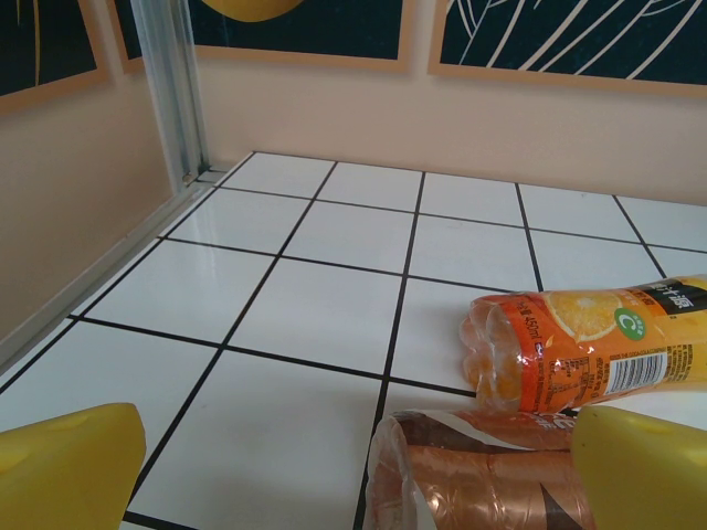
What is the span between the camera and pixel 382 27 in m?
0.418

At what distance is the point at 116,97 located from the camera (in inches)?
15.90

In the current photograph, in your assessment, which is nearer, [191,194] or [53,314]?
[53,314]

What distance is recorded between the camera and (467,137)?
46.1 centimetres

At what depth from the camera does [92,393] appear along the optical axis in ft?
0.758

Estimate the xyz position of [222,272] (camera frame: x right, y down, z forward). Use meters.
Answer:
(-0.095, 0.003, 0.323)

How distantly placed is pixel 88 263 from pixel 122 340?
15.6 cm

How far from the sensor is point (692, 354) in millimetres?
209

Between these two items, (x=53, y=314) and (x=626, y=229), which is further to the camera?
(x=626, y=229)

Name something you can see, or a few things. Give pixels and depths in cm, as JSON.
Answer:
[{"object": "orange-labelled bottle", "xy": [586, 354], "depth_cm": 19.6}, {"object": "copper-labelled bottle", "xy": [475, 477], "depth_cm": 13.6}]

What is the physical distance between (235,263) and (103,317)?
0.316 feet

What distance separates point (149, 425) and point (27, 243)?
0.202 m

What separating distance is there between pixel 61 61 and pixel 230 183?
167 millimetres

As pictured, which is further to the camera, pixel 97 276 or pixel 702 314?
pixel 97 276

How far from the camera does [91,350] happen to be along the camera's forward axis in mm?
256

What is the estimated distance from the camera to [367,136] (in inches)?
18.94

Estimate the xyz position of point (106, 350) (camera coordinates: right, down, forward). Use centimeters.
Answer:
(-14.5, 4.9, 25.6)

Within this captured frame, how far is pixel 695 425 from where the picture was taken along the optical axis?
228 millimetres
